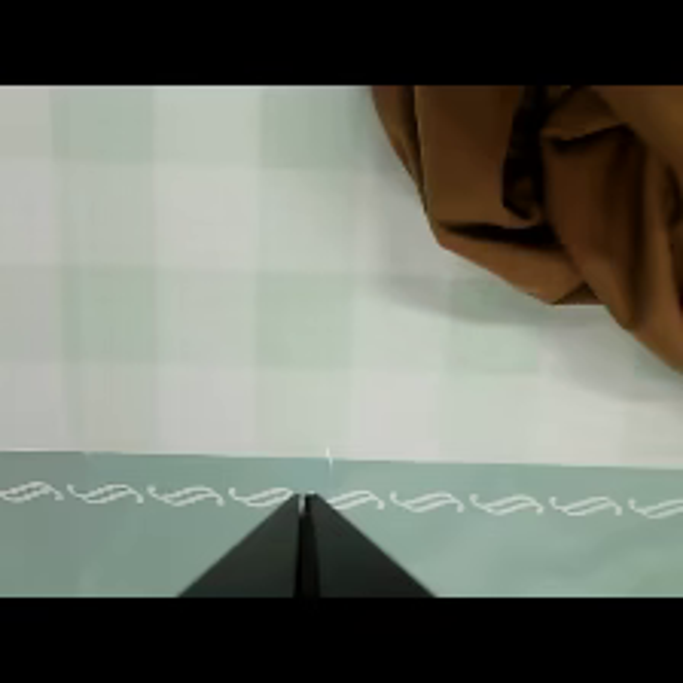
**Given the spot at pixel x=346, y=553 and the spot at pixel x=605, y=266, return the one closer to the camera.**
spot at pixel x=346, y=553

**need distance the spot at pixel x=346, y=553 to the spot at pixel x=163, y=410
I need it in metres. Leave out the unit.**
0.178

**Checking: how far is the spot at pixel x=327, y=364 from my camera right now? I need it in metres. Leave out the unit.**
0.307

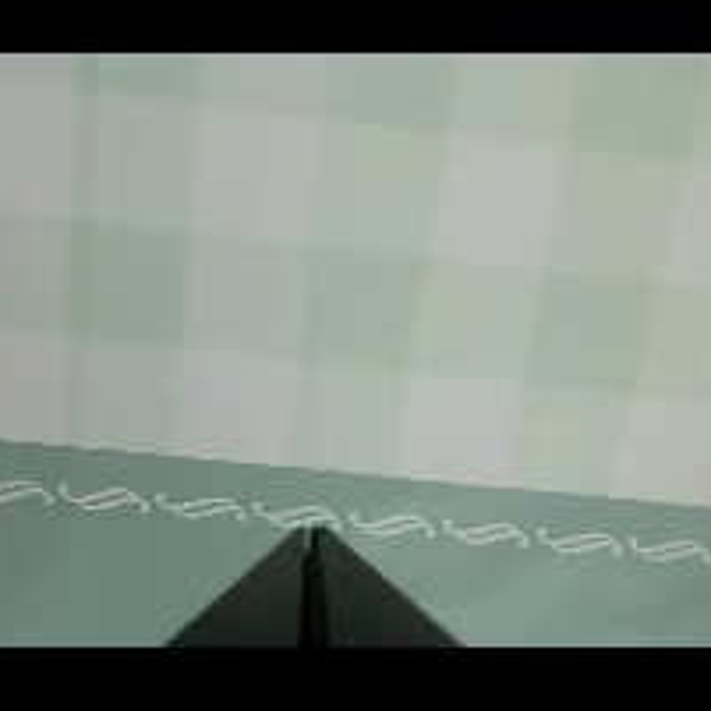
**need distance the spot at pixel x=500, y=366 to the spot at pixel x=259, y=415
I need it in metres. Leave out the unit.**
0.091

**Checking: how far is the spot at pixel x=433, y=355 from my camera right now? I need it in metres. Leave out the unit.**
0.300

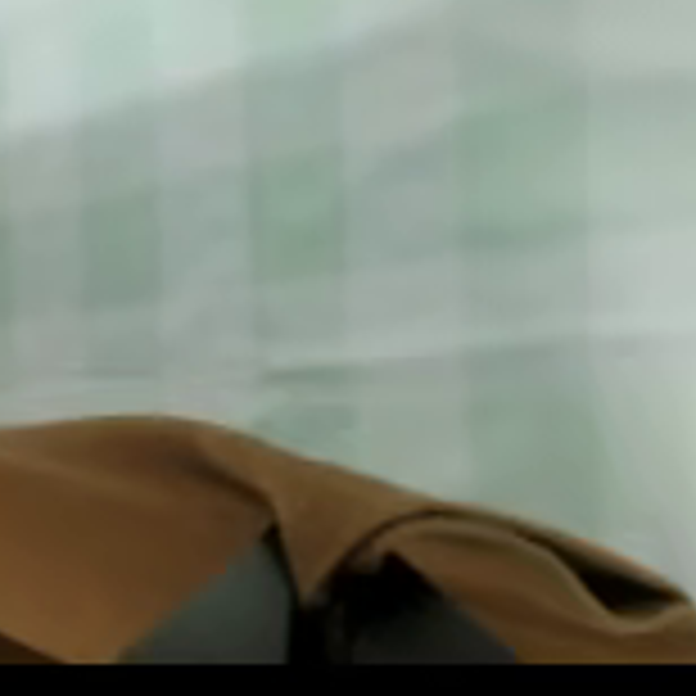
**need distance the spot at pixel x=133, y=38 to the spot at pixel x=38, y=83
I need it in metres. Leave out the unit.**
0.051

**Checking: how far is the spot at pixel x=38, y=83 from my camera right now? I need it in metres. Leave out the unit.**
0.400

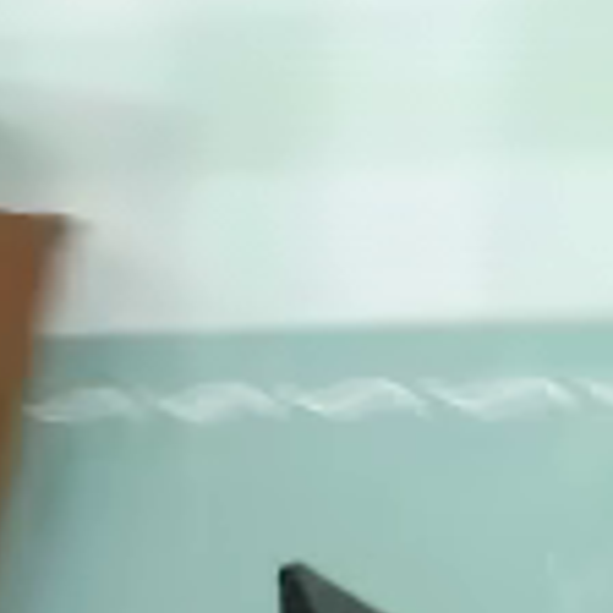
**need distance the spot at pixel x=369, y=500 to the spot at pixel x=522, y=369
I need it in metres. Leave out the unit.**
0.051

**Checking: how far is the spot at pixel x=139, y=227 from my camera right now? I need it in metres. Leave out the unit.**
0.322

